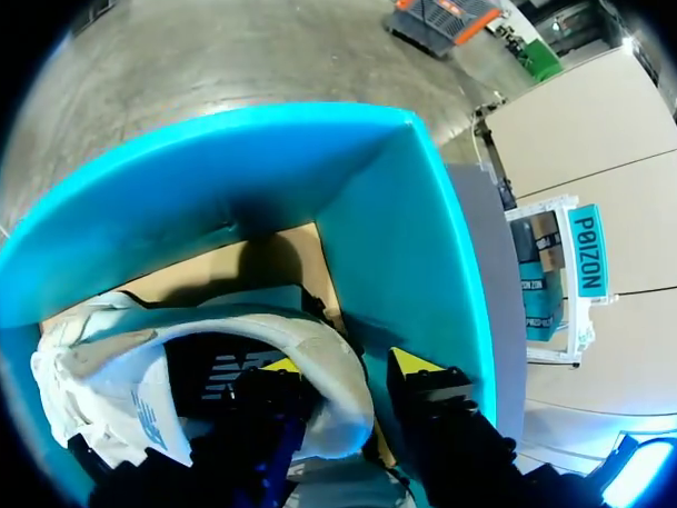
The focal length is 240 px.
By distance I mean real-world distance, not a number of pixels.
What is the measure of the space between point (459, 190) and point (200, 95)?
1369mm

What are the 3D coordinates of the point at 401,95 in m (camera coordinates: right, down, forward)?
(0.438, -1.172, 1.383)

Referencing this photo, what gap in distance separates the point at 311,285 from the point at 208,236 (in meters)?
0.09

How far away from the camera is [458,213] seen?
70mm

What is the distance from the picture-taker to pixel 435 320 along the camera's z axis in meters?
0.09

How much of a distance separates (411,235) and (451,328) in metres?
0.04

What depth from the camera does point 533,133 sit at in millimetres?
1162

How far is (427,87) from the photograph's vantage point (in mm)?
1526

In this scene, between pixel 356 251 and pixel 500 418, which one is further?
pixel 500 418

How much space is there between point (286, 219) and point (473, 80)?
326.2cm

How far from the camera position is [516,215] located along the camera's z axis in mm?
906

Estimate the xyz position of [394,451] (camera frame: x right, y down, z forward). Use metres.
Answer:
(0.054, 0.206, 0.174)

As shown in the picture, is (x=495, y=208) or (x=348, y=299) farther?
(x=495, y=208)

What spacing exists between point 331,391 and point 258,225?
11.3 centimetres

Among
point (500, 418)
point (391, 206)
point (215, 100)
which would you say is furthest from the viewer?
point (215, 100)

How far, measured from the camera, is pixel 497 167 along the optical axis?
5.298 ft

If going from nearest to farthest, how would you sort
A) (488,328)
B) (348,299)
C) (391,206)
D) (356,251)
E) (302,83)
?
(488,328) → (391,206) → (356,251) → (348,299) → (302,83)

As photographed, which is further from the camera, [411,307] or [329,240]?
[329,240]

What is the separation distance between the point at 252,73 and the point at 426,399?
1570 mm

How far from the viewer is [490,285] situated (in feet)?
0.91

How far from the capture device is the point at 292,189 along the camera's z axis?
0.359 ft

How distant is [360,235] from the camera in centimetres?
12.6

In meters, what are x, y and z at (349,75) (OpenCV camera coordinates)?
(0.050, -1.215, 1.247)
